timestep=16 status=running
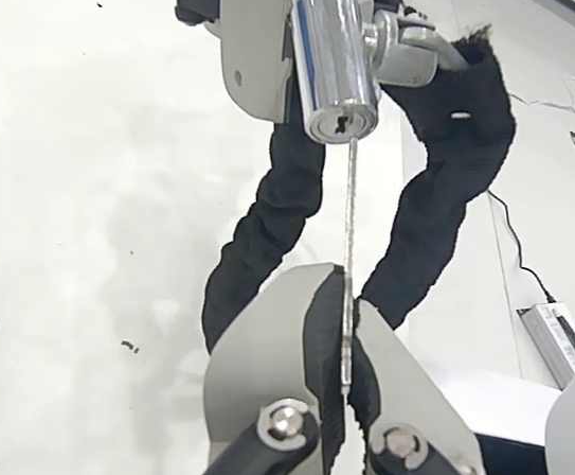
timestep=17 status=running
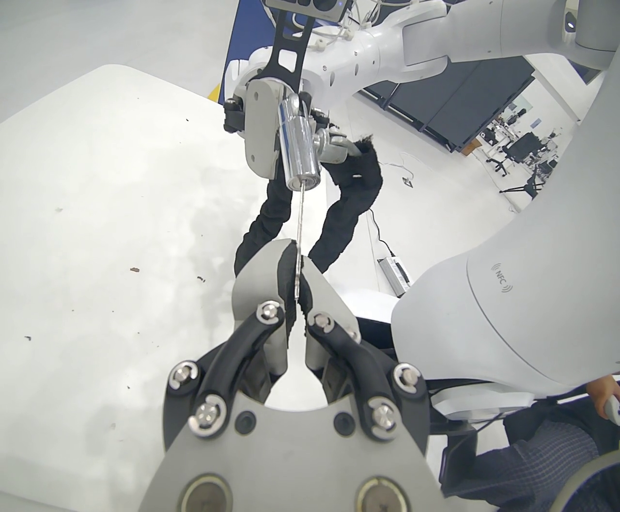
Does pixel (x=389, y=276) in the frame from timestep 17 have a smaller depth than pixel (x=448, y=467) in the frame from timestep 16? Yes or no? no
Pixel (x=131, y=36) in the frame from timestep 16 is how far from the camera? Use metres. 0.560 m
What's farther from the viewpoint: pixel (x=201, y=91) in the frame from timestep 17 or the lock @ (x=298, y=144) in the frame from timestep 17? pixel (x=201, y=91) in the frame from timestep 17
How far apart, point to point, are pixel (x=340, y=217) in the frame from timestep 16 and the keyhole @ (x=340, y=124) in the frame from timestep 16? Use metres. 0.359 m
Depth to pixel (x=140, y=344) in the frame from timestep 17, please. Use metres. 0.252 m
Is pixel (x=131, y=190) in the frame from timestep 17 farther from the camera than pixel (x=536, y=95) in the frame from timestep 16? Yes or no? no
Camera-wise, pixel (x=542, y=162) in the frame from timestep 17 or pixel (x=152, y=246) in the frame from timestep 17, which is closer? pixel (x=152, y=246) in the frame from timestep 17
